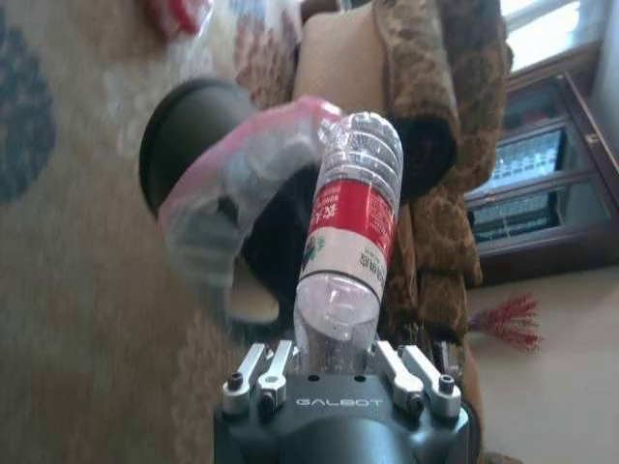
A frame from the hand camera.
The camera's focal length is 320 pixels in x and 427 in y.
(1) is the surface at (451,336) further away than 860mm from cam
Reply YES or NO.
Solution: YES
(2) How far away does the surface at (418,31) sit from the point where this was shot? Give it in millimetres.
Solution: Around 964mm
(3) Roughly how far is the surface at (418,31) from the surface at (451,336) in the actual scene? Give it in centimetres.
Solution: Around 111.4cm
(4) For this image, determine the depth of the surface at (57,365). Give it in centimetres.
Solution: Around 47.7cm
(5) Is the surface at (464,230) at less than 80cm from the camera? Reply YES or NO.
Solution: NO
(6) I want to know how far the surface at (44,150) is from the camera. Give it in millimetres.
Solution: Around 496mm
